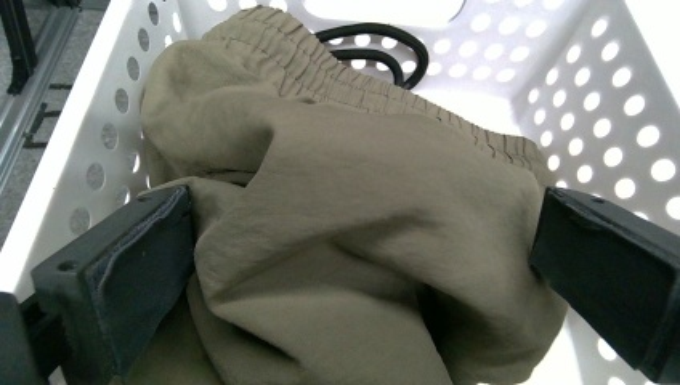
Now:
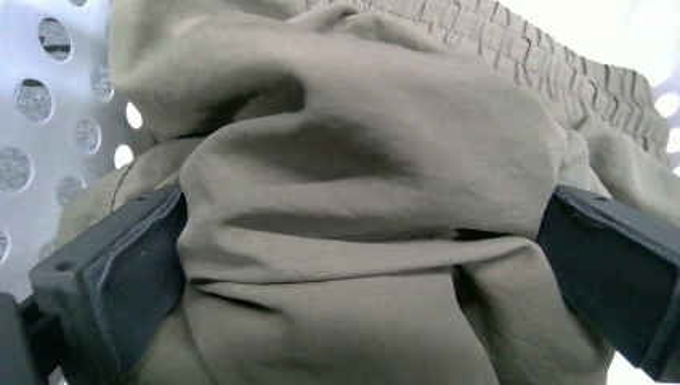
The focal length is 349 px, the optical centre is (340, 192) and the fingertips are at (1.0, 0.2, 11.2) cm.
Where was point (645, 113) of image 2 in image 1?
[533, 166]
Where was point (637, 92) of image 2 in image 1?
[527, 152]
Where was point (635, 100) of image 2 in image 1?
[526, 157]
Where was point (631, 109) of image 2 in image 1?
[522, 164]
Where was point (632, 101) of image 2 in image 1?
[524, 158]
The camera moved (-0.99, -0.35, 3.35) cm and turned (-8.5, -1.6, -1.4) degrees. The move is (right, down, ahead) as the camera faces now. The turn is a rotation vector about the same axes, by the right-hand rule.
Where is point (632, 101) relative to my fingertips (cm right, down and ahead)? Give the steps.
Same point in image 1: (524, 158)
Lens distortion: small
Without the rotation = (524, 158) rotated by (8.5, 1.6, 1.4) degrees = (543, 108)
Shift in x = 543 − 632 = -89 px
Pixels from centre = 543 − 340 = 203 px
Depth = (focal length × move right − pixels from centre × move ahead) ÷ shift = (349 × (-0.99) − 203 × 3.35) ÷ (-89) = (-345.51 − 680.05) ÷ (-89) = -1025.56 ÷ (-89) = 11.5 cm
Right of the camera = (x − centre x) × depth ÷ focal length = (632 − 340) × 11.5 ÷ 349 = 9.6 cm
Down from the camera = (y − centre y) × depth ÷ focal length = (101 − 192) × 11.5 ÷ 349 = -3.0 cm
From the fingertips = (right, down, depth) − fingertips = (9.6, -3.0, 11.5) − (1.0, 0.2, 11.2) = (8.6, -3.2, 0.3) cm
Would the fingertips close on that exact spot? no
